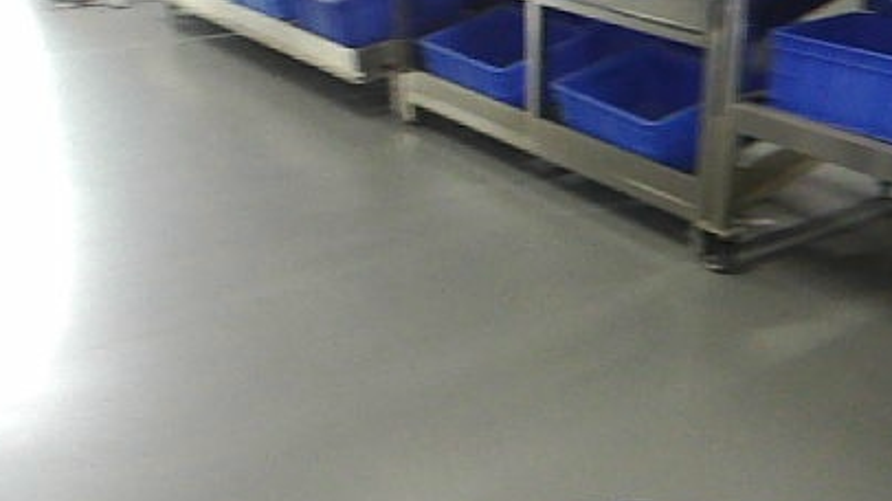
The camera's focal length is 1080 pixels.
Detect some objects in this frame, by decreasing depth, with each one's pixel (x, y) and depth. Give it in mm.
- blue plastic bin: [484, 53]; 3187 mm
- blue plastic bin: [644, 99]; 2936 mm

